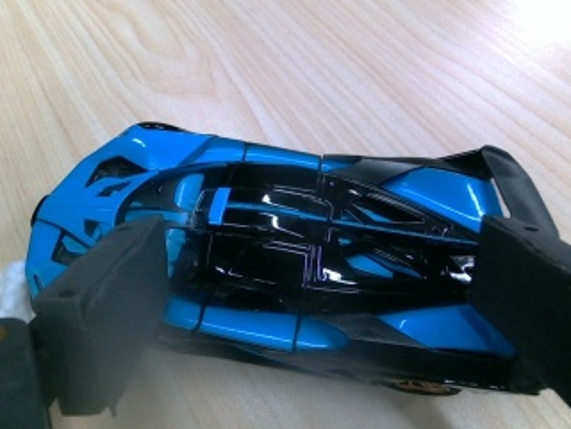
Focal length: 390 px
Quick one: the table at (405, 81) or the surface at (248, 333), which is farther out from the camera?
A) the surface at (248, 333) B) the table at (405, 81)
B) the table at (405, 81)
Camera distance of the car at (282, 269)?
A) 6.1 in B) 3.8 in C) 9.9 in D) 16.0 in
B) 3.8 in
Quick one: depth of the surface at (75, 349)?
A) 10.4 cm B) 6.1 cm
B) 6.1 cm
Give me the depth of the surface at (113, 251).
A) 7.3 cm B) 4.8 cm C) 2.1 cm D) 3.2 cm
A) 7.3 cm
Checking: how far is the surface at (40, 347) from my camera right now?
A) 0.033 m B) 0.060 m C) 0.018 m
B) 0.060 m
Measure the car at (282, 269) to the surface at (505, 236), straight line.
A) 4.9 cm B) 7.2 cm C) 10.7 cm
A) 4.9 cm
